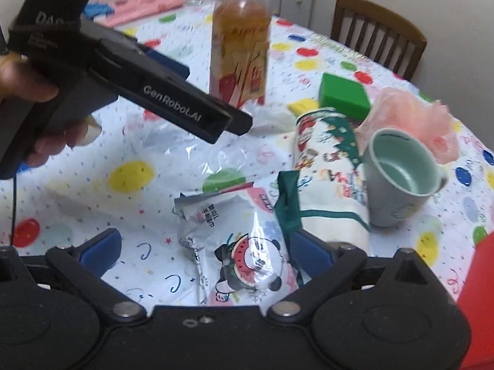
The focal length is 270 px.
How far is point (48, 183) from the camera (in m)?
0.28
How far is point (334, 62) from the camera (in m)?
0.47
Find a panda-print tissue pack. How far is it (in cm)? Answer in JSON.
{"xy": [230, 231], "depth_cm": 20.2}
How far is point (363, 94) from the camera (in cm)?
33.1
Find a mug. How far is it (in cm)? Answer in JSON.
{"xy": [403, 174], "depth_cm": 25.0}
